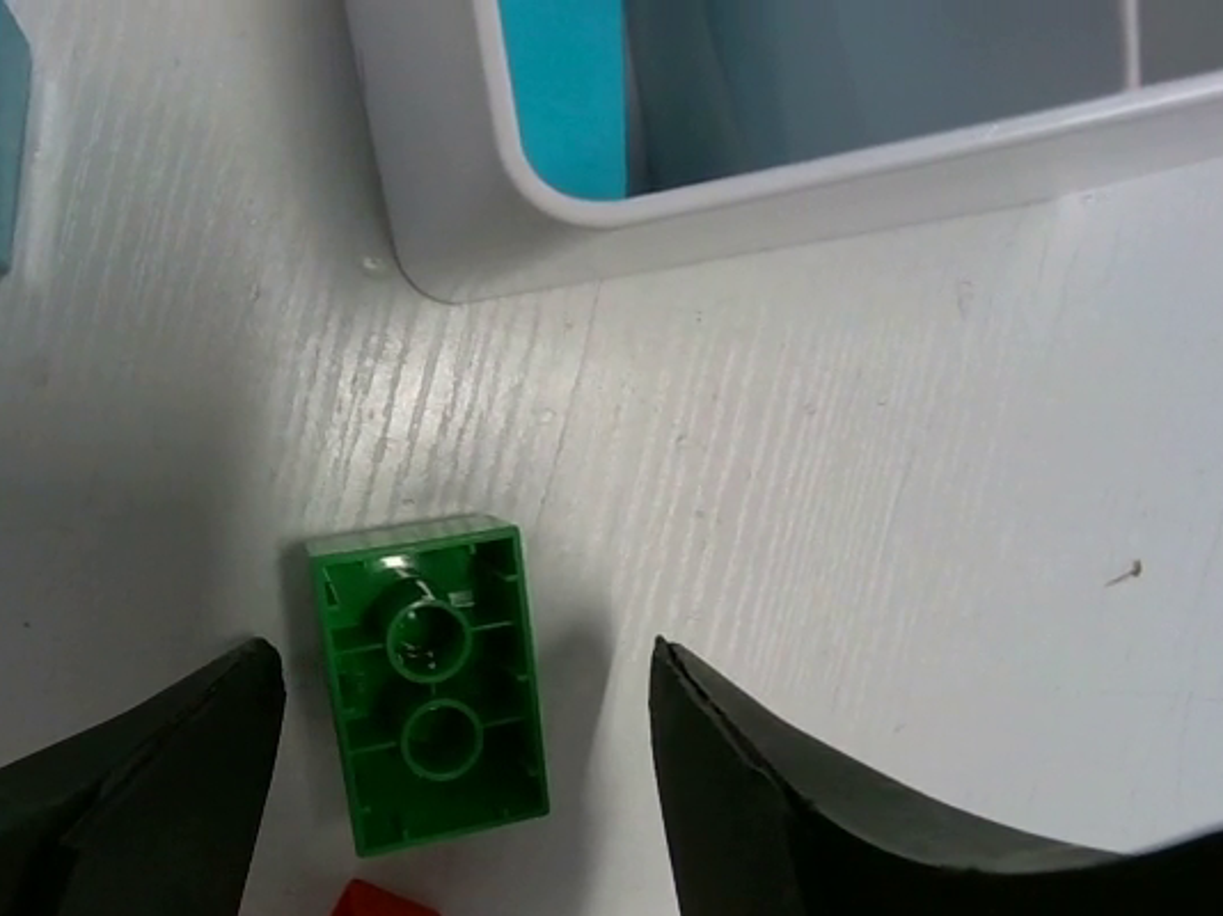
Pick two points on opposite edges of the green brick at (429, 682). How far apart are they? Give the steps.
Actual size ~ 3.2 cm
Edge pixels: (330, 698), (534, 667)
Apparent size = sqrt((534 - 330)**2 + (698 - 667)**2) = 206 px
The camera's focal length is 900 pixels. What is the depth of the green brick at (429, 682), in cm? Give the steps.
Depth = focal length * actual size / apparent size = 900 * 3.2 / 206 = 14.0 cm
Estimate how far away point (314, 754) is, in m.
0.156
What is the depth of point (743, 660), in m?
0.176
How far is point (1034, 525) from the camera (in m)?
0.190
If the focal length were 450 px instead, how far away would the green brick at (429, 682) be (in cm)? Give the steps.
Depth = focal length * actual size / apparent size = 450 * 3.2 / 206 = 7.0 cm
